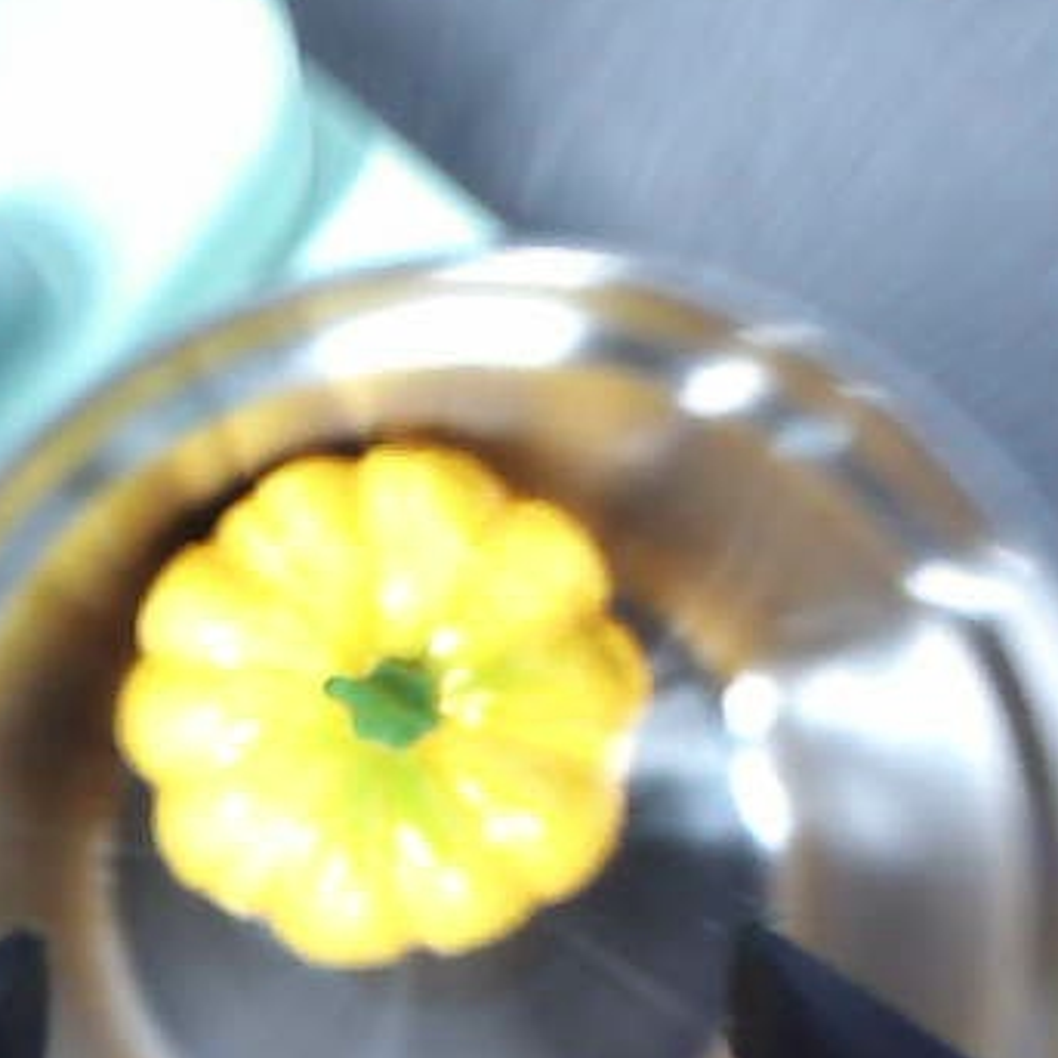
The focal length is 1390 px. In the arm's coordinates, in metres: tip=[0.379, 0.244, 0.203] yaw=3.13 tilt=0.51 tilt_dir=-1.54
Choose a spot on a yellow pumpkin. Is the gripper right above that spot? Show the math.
Yellow pumpkin: at (384, 695)
Spot straight below the gripper: (398, 924)
Error right in the picture ≈ -0.002 m
Error up in the picture ≈ 0.031 m
Picture right, in the arm's axes = (cos(yaw), sin(yaw)) = (cos(3.13), sin(3.13)) = (-1.000, 0.012)
Picture up, in the arm's axes = (-sin(yaw), cos(yaw)) = (-0.012, -1.000)
Move = error right × picture right + error up × picture up = -0.002 × (-1.000, 0.012) + 0.031 × (-0.012, -1.000) = (0.002, -0.031) m
Goal = tip + move = (0.379, 0.244) + (0.002, -0.031) = (0.381, 0.213) m
Distance to move = √(0.002² + (-0.031)²) = 0.031 m
Lined up (within 0.02 m)? 0.031 ≥ 0.02, so no
